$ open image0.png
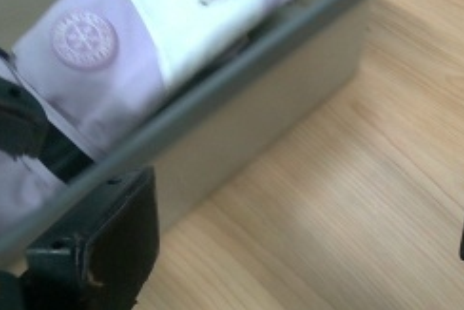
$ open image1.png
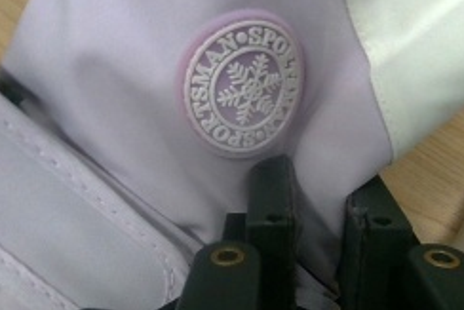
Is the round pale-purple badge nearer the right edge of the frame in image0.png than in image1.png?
no
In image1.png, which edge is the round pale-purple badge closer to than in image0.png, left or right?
right
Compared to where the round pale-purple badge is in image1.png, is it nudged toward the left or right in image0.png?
left
